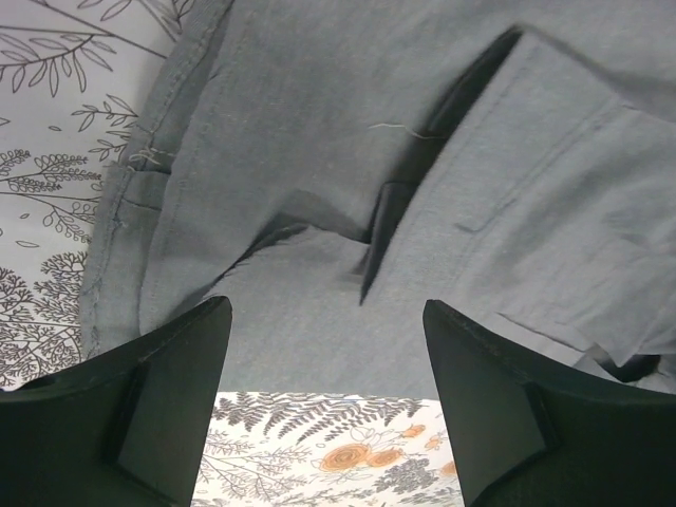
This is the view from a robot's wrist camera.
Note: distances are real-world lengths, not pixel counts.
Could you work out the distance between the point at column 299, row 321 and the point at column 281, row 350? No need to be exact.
Looks like 2 cm.
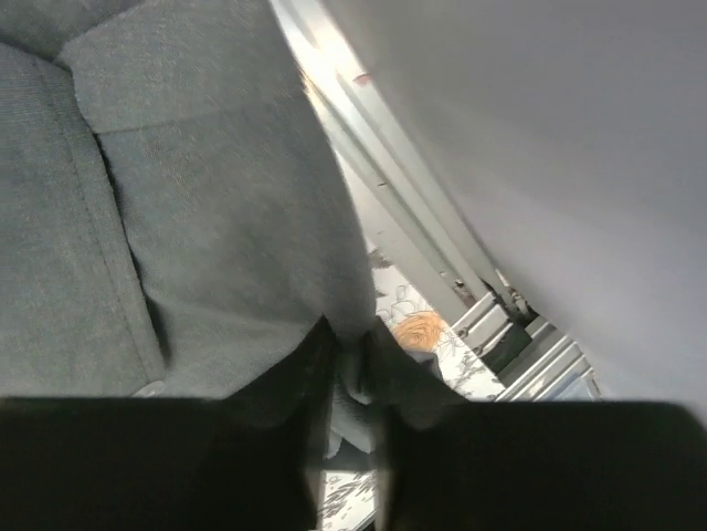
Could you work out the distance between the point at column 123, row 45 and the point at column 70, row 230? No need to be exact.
Looks like 6 cm.
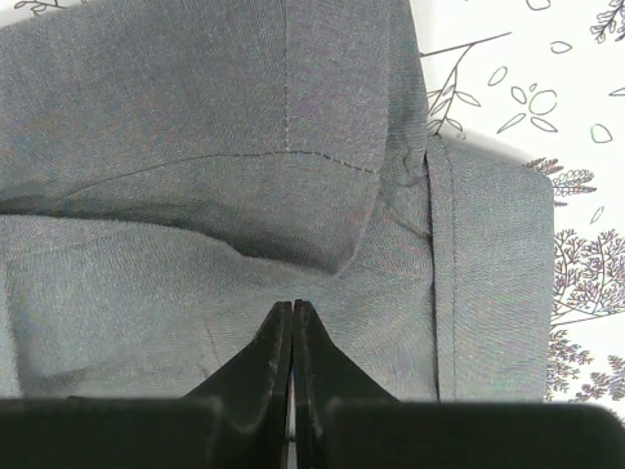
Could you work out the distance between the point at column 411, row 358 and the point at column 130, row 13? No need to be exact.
Looks like 15 cm.
